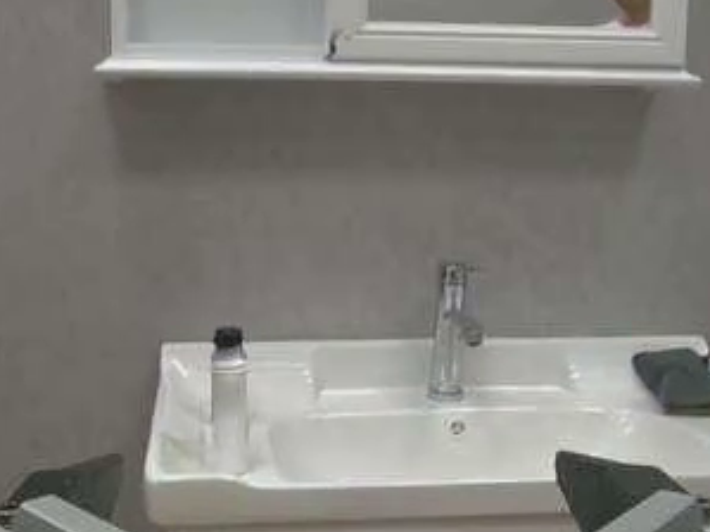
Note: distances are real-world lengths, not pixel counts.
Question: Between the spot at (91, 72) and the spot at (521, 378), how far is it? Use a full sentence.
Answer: The straight-line distance between the spot at (521, 378) and the spot at (91, 72) is 741 mm.

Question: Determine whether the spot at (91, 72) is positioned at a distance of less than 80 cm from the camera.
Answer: nope

